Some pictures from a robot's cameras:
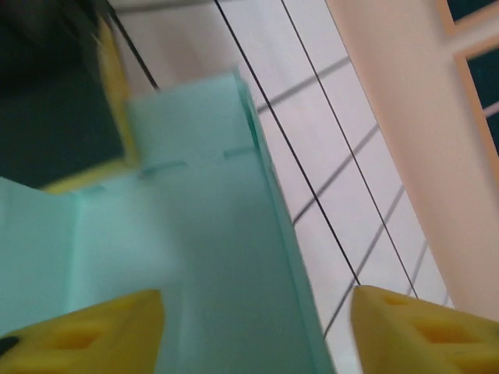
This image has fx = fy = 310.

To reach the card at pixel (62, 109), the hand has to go left.
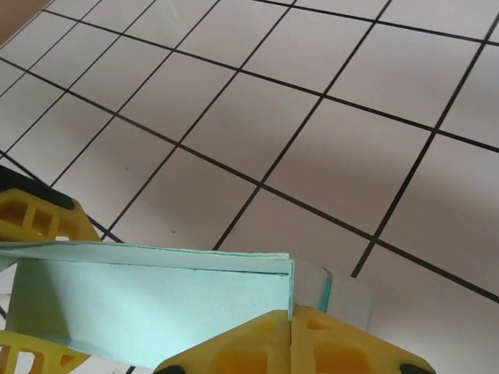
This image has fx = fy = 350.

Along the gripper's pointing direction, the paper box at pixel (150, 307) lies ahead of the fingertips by 1.1 inches.
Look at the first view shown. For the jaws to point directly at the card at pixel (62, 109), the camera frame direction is up.
